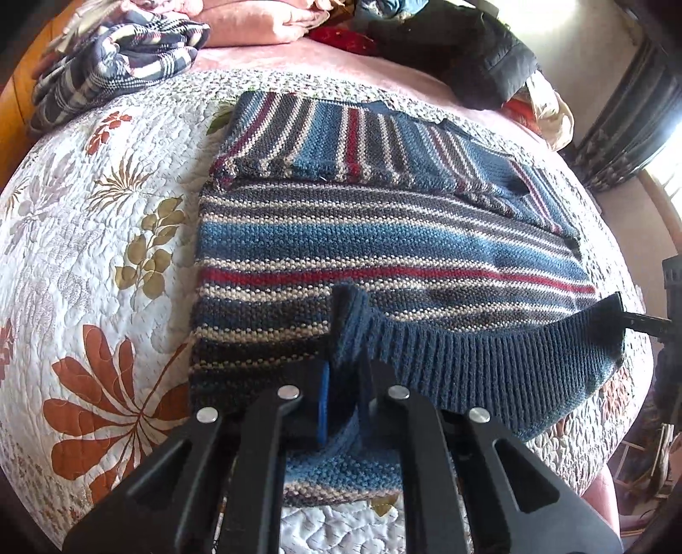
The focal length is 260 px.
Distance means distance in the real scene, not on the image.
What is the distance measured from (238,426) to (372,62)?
31.97 inches

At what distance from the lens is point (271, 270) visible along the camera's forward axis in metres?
0.169

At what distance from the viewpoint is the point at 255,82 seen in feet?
1.029

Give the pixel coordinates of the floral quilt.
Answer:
(106, 239)

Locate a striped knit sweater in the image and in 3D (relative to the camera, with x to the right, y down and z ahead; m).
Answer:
(384,239), at (0.033, -0.033, 0.205)

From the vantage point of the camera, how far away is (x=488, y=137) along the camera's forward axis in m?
0.435

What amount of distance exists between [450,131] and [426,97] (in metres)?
0.207

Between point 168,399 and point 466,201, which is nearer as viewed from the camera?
point 168,399

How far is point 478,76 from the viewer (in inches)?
15.83

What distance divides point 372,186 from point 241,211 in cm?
12.2

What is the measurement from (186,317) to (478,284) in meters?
0.233

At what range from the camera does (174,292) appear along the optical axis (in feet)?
0.508

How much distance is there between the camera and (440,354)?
133 millimetres

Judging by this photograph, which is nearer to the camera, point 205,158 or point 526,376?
point 526,376

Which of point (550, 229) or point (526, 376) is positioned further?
point (550, 229)

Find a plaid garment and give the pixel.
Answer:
(115, 59)

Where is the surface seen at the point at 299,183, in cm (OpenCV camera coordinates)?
(-3.7, -8.3, 21.4)

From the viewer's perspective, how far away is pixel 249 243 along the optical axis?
0.574 feet

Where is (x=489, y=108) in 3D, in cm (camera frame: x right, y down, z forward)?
(35.5, -41.7, 46.0)

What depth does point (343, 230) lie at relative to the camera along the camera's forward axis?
0.652ft
